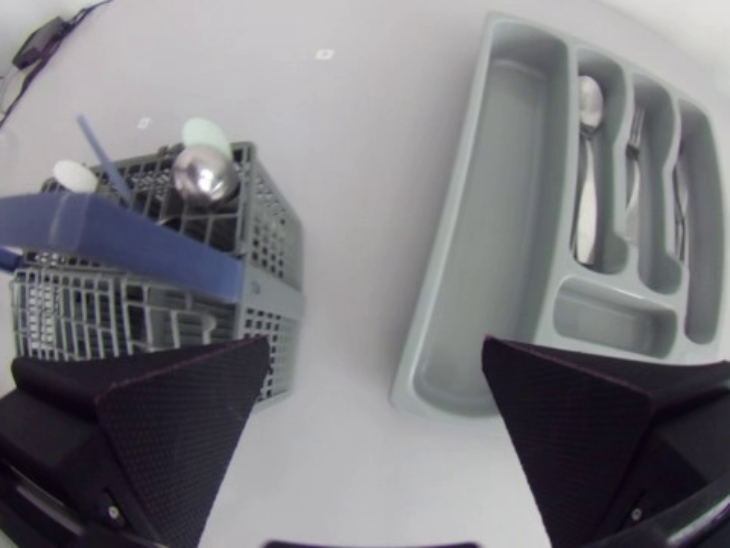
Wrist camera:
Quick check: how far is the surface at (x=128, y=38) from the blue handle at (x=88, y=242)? 616 mm
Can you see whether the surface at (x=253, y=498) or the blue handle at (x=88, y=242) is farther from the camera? the surface at (x=253, y=498)
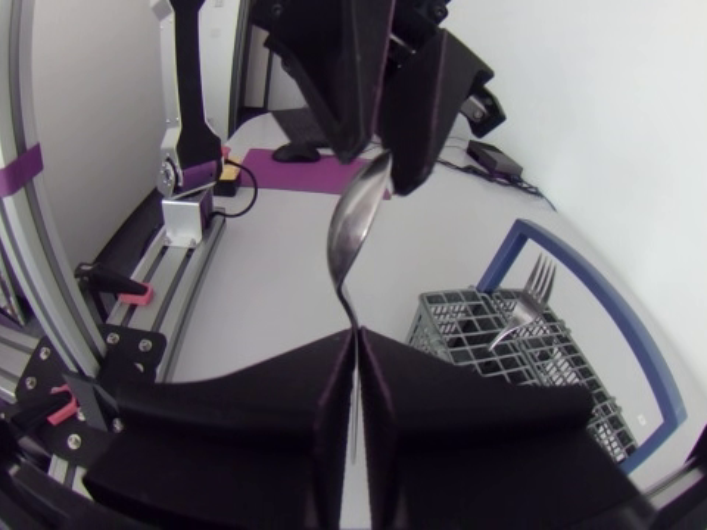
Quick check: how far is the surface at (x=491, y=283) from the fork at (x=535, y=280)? 66 mm
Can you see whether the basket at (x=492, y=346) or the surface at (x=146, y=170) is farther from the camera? the surface at (x=146, y=170)
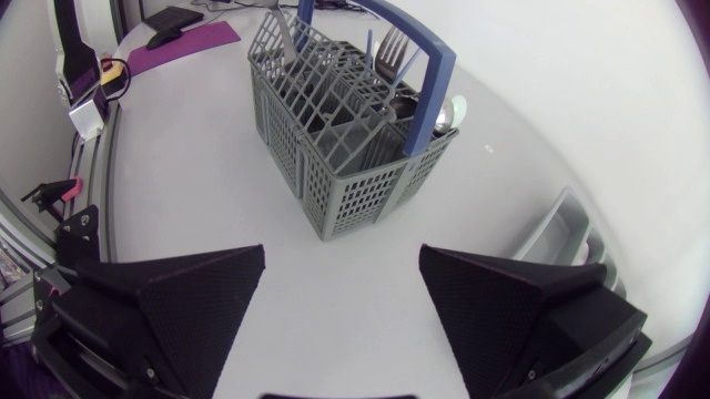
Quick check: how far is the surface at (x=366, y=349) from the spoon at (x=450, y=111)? 241 mm
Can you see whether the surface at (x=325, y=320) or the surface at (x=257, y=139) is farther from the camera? the surface at (x=257, y=139)
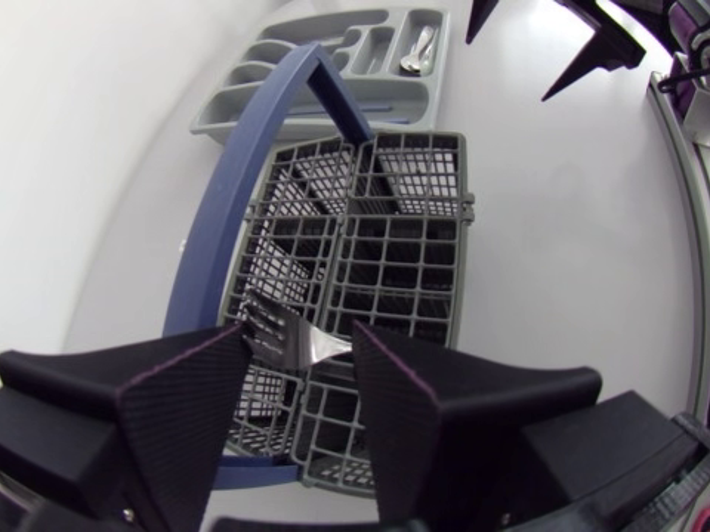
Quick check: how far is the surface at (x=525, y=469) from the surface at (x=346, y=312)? 148 mm
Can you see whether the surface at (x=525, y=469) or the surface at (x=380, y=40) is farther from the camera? the surface at (x=380, y=40)
